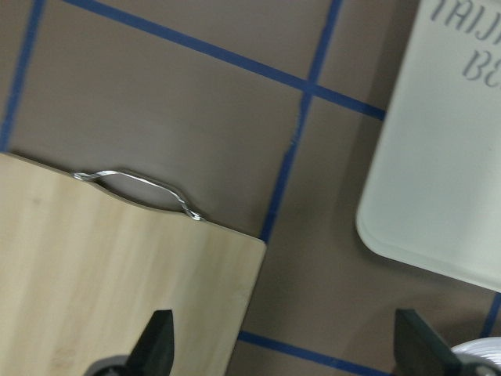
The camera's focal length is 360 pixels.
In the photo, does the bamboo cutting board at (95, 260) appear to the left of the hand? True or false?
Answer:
true
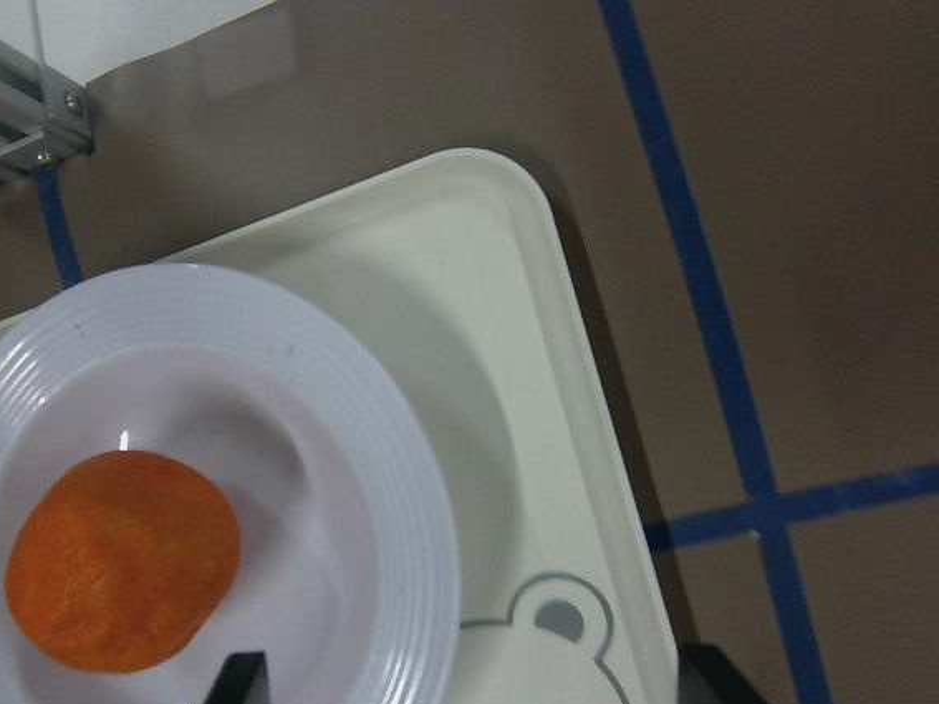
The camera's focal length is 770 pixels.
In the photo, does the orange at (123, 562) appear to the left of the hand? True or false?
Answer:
true
